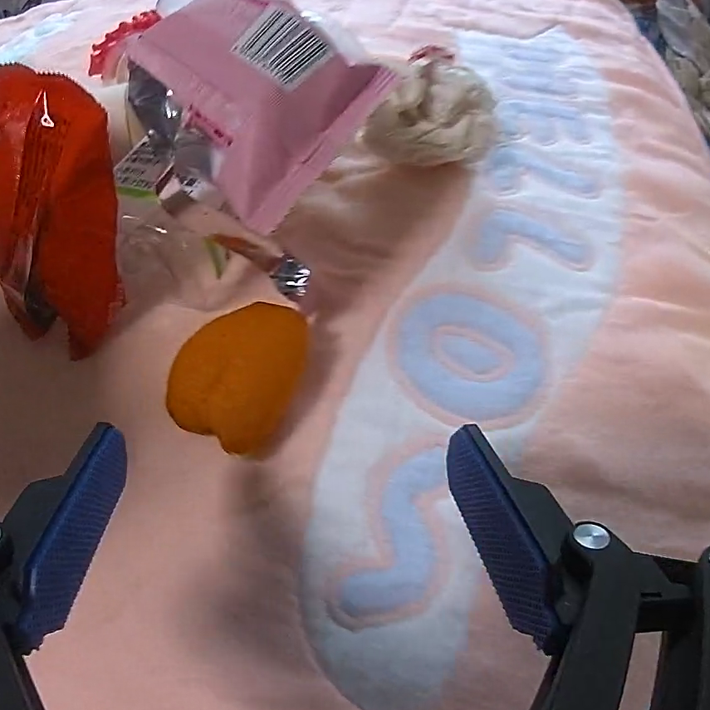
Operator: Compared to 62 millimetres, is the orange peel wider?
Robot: No.
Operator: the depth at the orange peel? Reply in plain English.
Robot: Relative to the camera, the orange peel sits at a depth of 153 millimetres.
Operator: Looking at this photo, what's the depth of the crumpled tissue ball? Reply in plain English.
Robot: From the viewpoint of this photo, the crumpled tissue ball is 206 millimetres away.
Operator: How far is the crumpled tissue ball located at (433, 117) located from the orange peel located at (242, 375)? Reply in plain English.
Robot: Straight-line distance, the crumpled tissue ball to the orange peel: 137 millimetres.
